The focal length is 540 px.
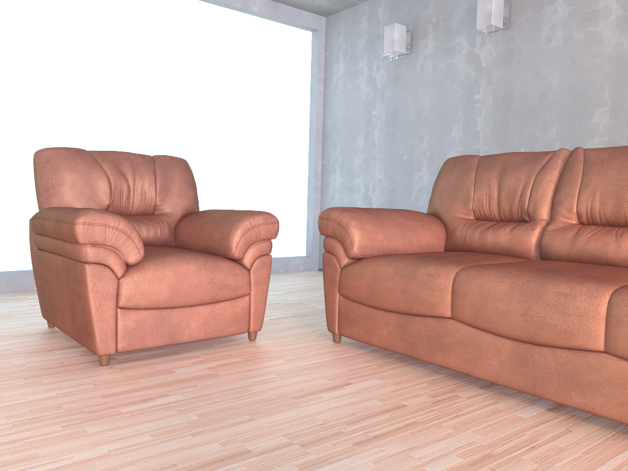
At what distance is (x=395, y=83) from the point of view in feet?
15.0

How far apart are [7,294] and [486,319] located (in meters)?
3.17

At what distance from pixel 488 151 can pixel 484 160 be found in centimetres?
112

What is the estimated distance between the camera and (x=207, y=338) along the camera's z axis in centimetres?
243

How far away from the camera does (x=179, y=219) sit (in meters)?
2.97

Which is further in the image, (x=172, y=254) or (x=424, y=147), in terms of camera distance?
(x=424, y=147)

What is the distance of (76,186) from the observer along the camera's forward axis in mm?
2647

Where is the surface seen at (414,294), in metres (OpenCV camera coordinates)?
(0.40, 0.23, 2.18)

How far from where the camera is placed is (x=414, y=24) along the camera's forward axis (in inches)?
174

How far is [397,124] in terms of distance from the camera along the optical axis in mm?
4581

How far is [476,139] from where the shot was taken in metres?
3.98

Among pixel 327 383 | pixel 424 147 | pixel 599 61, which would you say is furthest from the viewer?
pixel 424 147

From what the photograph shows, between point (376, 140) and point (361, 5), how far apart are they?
124 cm

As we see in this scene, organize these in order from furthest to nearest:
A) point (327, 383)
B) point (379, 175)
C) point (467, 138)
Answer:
point (379, 175)
point (467, 138)
point (327, 383)

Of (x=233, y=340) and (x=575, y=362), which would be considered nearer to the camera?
(x=575, y=362)

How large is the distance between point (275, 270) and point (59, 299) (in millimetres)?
2781

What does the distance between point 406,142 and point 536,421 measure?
3.09 m

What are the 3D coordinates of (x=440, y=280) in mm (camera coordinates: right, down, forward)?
(487, 173, 2093)

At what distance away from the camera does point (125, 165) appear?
113 inches

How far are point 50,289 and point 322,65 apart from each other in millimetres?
3613

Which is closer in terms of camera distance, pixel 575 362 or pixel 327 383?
pixel 575 362

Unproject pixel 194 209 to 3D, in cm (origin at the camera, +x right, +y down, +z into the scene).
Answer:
(-68, -15, 307)

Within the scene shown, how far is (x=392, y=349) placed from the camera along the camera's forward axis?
2299 mm
